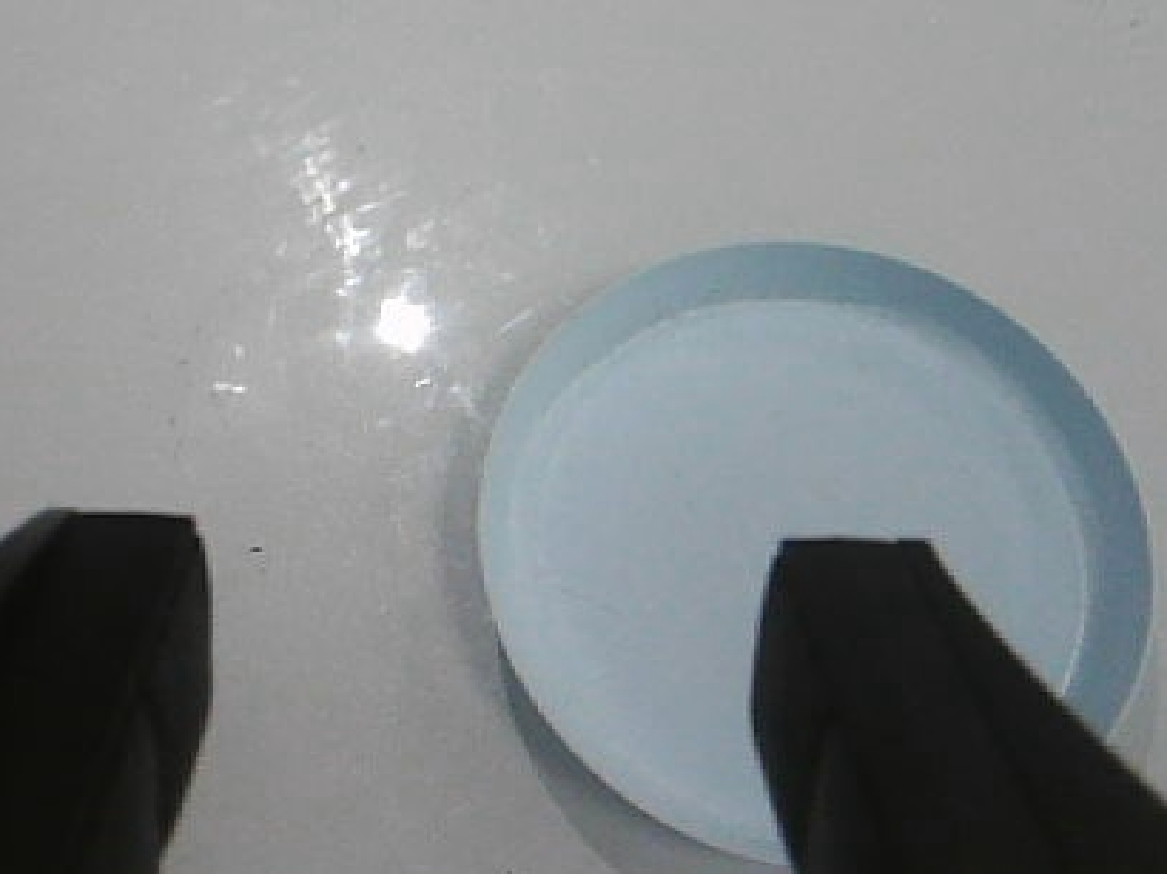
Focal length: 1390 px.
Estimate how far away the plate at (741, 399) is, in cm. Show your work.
Actual size ~ 18.5 cm
Edges: (508, 649), (1097, 412)
Apparent size = sqrt((1097 - 508)**2 + (649 - 412)**2) = 635 px
Distance from the camera = focal length * actual size / apparent size = 1390 * 18.5 / 635 = 40.5 cm
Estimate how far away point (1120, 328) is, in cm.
43.9
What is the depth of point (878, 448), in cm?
42.3
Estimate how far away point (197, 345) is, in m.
0.454
